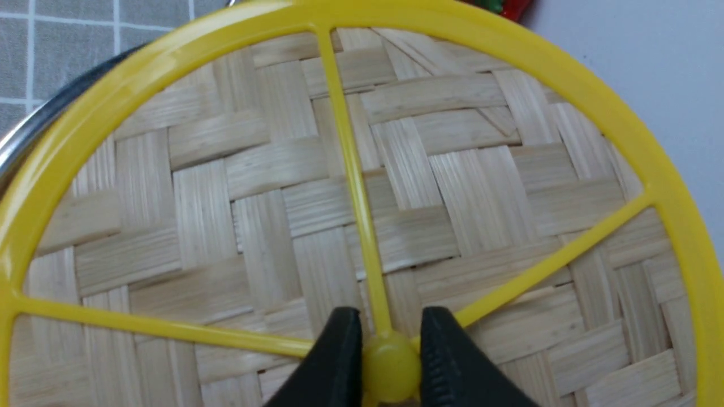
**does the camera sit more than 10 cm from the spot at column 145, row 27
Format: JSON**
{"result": true}

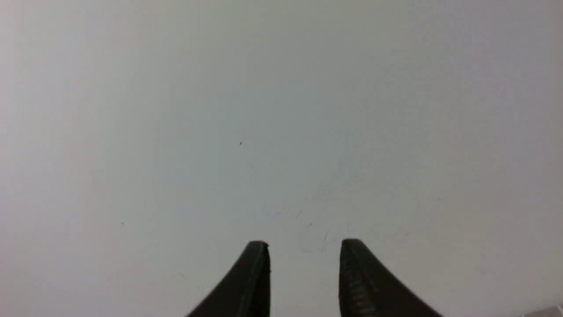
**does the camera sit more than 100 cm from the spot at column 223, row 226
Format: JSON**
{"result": false}

